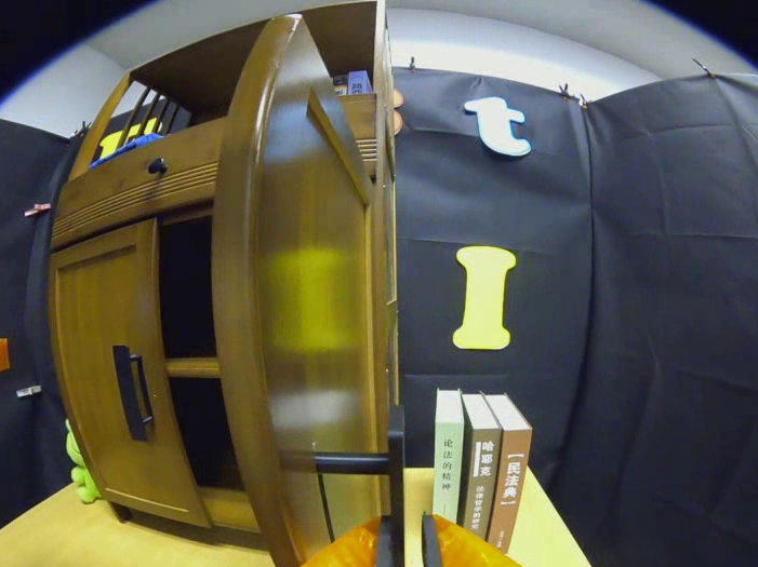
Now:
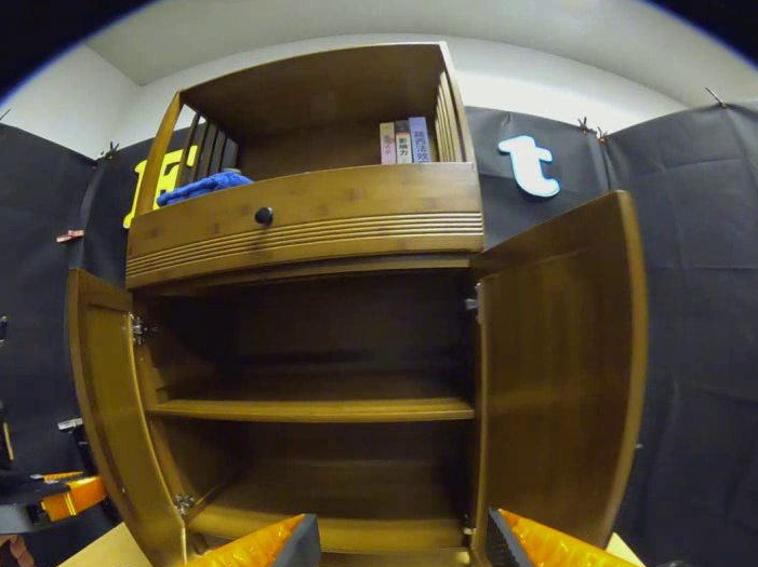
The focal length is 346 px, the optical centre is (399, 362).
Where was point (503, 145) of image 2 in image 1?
[469, 105]
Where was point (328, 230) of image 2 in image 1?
[211, 172]
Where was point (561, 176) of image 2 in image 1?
[534, 137]
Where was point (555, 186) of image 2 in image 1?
[526, 146]
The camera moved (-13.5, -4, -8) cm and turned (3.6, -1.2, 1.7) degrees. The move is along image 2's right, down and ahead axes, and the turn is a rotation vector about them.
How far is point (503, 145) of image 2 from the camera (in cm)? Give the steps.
In image 1: (469, 105)
Lens distortion: too large to triangulate
Estimated depth ~ 89.0 cm
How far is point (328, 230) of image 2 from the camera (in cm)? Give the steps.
In image 1: (211, 172)
Lens distortion: too large to triangulate
Estimated depth ~ 41.5 cm
